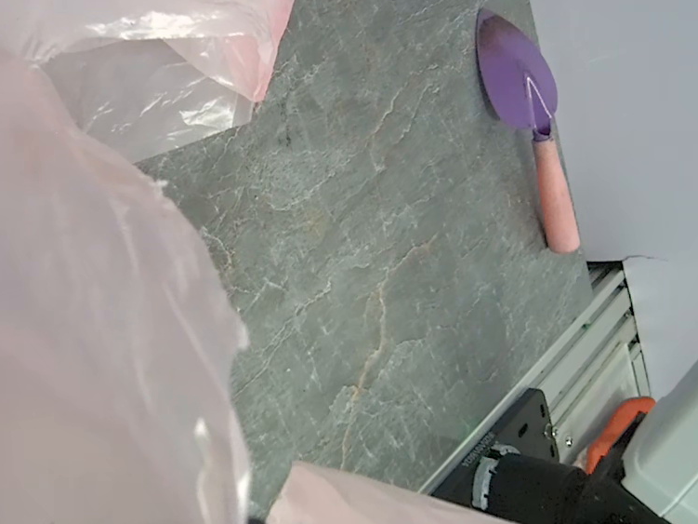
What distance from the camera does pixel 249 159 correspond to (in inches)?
13.99

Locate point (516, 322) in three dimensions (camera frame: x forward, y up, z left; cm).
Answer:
(57.2, -4.4, -13.0)

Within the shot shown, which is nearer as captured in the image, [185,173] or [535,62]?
[185,173]

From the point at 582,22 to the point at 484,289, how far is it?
0.908 feet

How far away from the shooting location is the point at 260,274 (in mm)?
360

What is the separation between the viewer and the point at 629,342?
0.744 m

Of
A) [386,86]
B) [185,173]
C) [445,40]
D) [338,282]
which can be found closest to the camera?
[185,173]

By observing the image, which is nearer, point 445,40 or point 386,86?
point 386,86

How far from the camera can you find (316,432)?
0.392m

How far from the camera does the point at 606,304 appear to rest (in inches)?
27.82

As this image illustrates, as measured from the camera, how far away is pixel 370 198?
43.6 centimetres

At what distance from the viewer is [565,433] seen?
0.627 metres

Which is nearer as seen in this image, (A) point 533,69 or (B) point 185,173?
(B) point 185,173

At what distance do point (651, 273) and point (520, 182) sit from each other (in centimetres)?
20.9

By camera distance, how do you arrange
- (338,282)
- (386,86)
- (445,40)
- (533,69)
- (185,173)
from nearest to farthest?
(185,173), (338,282), (386,86), (445,40), (533,69)

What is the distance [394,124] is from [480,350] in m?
0.183

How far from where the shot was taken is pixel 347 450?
1.349 feet

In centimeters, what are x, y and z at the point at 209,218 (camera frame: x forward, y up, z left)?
(33.3, 2.2, 7.7)

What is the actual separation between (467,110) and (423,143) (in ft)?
0.226

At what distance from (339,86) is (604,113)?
1.160ft

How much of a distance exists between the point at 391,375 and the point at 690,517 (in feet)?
0.544

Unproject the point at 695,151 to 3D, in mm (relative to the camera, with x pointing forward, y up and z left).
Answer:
(649, 98, -303)

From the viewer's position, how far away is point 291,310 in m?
0.377
